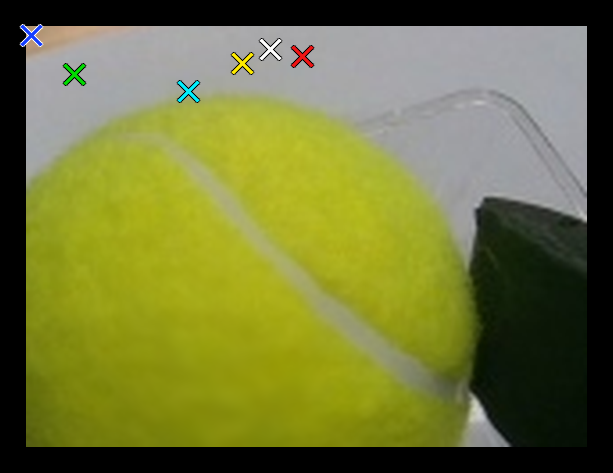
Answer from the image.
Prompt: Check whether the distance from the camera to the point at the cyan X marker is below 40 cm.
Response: yep

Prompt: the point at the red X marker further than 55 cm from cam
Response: nope

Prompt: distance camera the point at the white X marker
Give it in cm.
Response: 30.0 cm

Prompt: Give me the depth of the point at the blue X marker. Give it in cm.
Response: 31.9 cm

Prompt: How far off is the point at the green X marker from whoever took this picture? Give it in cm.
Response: 28.4 cm

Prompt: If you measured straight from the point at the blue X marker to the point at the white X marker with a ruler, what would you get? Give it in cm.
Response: 10.3 cm

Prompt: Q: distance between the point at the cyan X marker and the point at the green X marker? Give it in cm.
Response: 4.3 cm

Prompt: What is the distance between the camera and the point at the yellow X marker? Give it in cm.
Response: 29.5 cm

